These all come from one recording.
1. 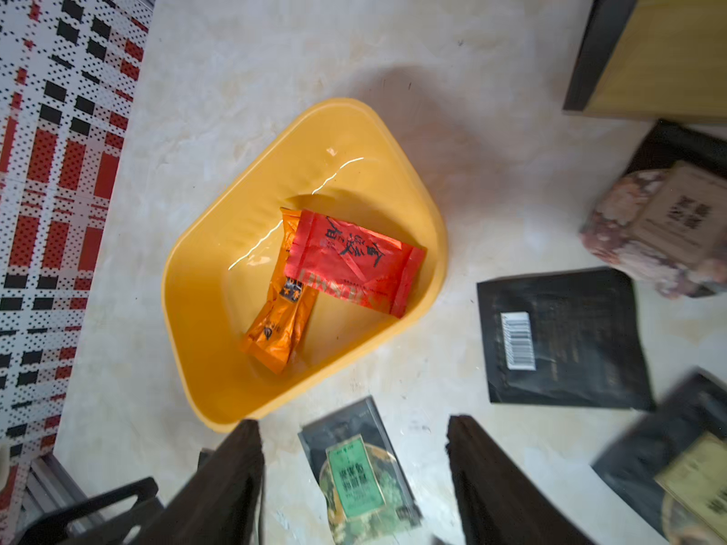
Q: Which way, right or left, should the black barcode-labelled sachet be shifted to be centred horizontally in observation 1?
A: left
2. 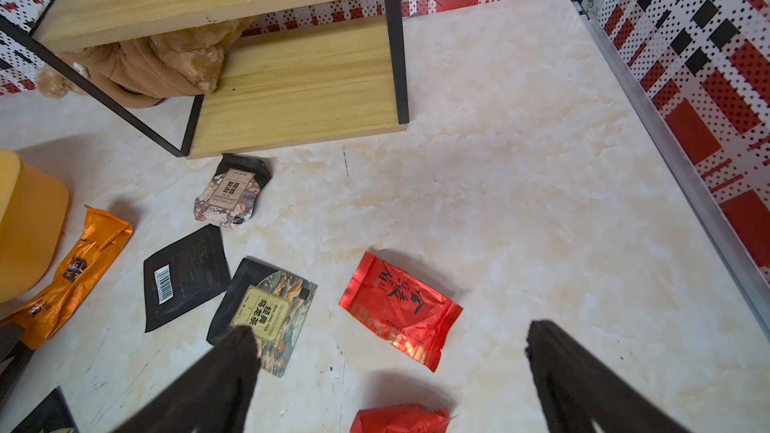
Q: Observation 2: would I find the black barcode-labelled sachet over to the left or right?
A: left
